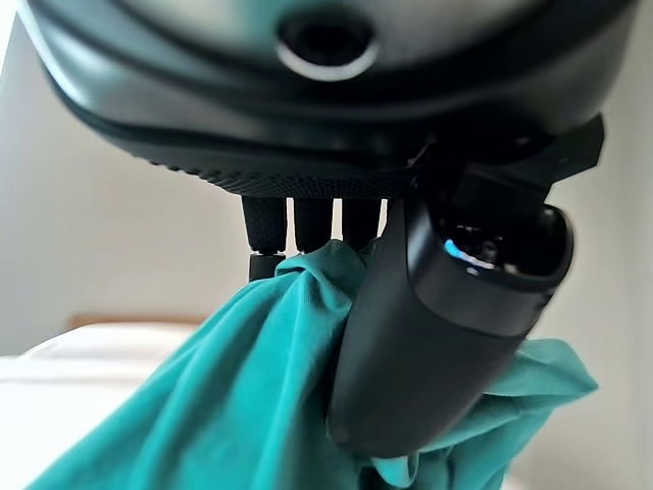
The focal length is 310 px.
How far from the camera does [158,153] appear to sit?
2.31 inches

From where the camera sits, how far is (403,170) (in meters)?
0.061

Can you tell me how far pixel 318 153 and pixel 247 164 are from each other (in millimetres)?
16

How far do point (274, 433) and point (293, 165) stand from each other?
0.236 feet

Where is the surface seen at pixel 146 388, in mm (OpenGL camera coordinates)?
(-66, -45, -106)

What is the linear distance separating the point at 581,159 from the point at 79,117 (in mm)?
88

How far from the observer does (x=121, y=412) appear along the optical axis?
0.104 m

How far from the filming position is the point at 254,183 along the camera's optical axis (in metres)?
0.075

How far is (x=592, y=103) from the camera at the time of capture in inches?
1.92

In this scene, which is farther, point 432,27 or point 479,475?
point 479,475

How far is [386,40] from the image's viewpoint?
0.041 m

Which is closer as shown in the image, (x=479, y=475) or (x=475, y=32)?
(x=475, y=32)

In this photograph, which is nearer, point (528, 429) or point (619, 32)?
point (619, 32)

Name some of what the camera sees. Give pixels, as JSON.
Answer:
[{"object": "teal cloth", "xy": [223, 399]}]

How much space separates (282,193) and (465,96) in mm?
50

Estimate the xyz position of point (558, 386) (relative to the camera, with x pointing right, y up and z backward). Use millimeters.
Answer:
(68, -40, -97)

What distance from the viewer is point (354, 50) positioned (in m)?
0.042

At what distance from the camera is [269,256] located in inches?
5.45
